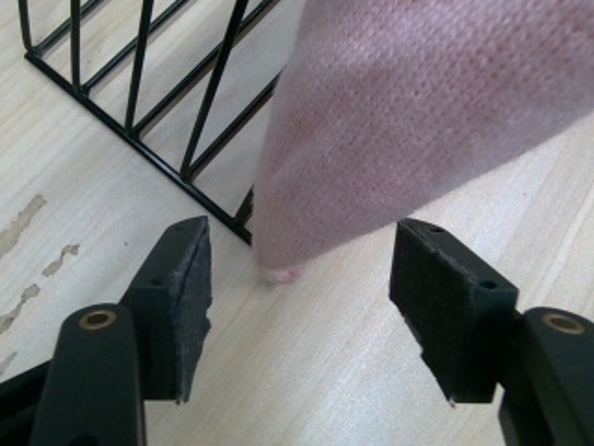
Q1. which is nearer, the point at (500,155) or the point at (336,274)
Tell me briefly.
A1. Should be the point at (500,155).

Q2. Report the depth value at the point at (188,52). Tell me briefly.
A2. The point at (188,52) sits about 7.7 inches away.

Q3. In the actual world, the point at (336,274) is how far from the pink cloth at (431,112)? Tell me briefly.
A3. Roughly 4.8 inches.

Q4. What's the distance from my viewpoint to the pink cloth at (431,112)? Tell me briefly.
A4. Looks like 2.7 inches.

Q5. Okay, the point at (366,428) versus the point at (205,248): which one's closer to the camera? Tell me briefly.
A5. The point at (205,248) is closest.

Q6. Please identify which of the point at (314,164) and the point at (38,43) is nearest the camera. Tell me briefly.
A6. Going with the point at (314,164).

Q7. What's the distance between the point at (366,428) and the point at (314,164)? Tell me briefly.
A7. Somewhere around 5.2 inches.

